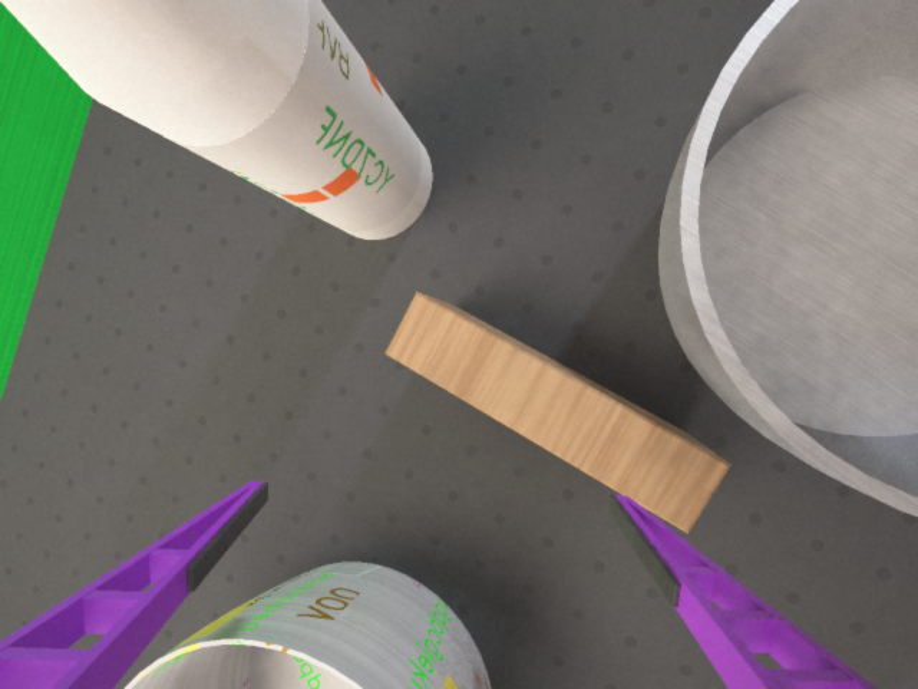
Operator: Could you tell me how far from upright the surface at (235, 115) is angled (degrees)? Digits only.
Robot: 0
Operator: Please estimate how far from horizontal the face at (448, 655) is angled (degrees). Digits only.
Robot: 82
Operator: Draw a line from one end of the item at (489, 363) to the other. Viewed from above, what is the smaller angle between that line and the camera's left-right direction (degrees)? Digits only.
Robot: 29
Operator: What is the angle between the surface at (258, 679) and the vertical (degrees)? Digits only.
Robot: 90
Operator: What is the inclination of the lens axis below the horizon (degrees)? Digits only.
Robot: 77
